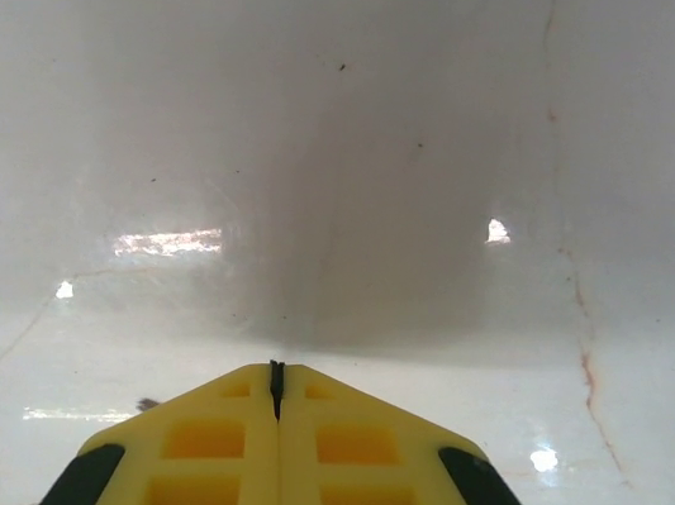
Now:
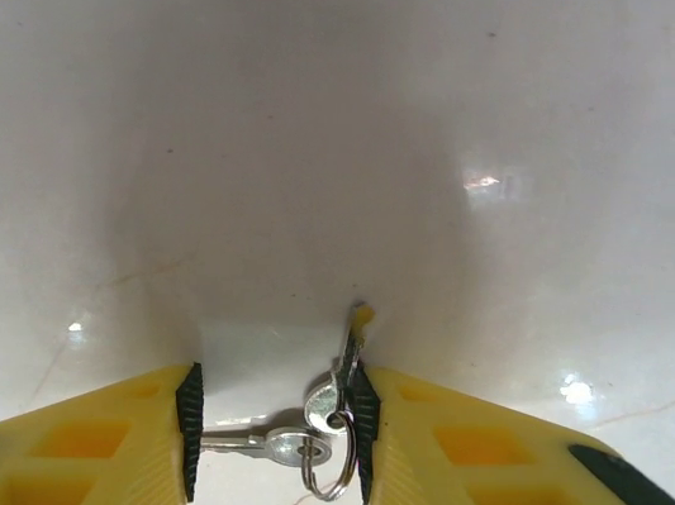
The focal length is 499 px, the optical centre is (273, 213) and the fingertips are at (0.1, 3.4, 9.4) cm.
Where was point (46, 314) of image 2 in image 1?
[29, 287]
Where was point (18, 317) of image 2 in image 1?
[6, 284]
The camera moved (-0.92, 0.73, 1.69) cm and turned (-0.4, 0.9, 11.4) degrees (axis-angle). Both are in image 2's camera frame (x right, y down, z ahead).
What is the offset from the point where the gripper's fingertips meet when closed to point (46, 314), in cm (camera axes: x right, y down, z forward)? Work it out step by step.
Same point in image 1: (29, 287)
Lens distortion: small
With the camera's turn undone = (29, 287) rotated by (0.4, -0.9, -11.4) degrees = (39, 332)
Disparity in y = 332 − 314 = 18 px
Pixels from centre = 332 − 213 = 119 px
Depth = (focal length × move down − pixels from centre × move ahead) / disparity = (499 × 0.73 − 119 × 1.69) / 18 = (364.27 − 201.11) / 18 = 163.16 / 18 = 9.1 cm
Right of the camera = (x − centre x) × depth / focal length = (46 − 273) × 9.1 / 499 = -4.1 cm
Down from the camera = (y − centre y) × depth / focal length = (314 − 213) × 9.1 / 499 = 1.8 cm
Offset = (right, down, depth) − fingertips = (-4.1, 1.8, 9.1) − (0.1, 3.4, 9.4) = (-4.2, -1.6, -0.3) cm
Is that point where the fingertips would close? maybe
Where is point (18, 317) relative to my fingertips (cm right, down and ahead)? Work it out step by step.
Same point in image 1: (6, 284)
Lens distortion: small, but there's too little parallax to triangulate reliably
Depth ≈ 9.2 cm
Right of the camera = (x − centre x) × depth / focal length = (18 − 273) × 9.2 / 499 = -4.7 cm
Down from the camera = (y − centre y) × depth / focal length = (317 − 213) × 9.2 / 499 = 1.9 cm
Offset = (right, down, depth) − fingertips = (-4.7, 1.9, 9.2) − (0.1, 3.4, 9.4) = (-4.8, -1.5, -0.2) cm
Is that point where the fingertips would close? maybe
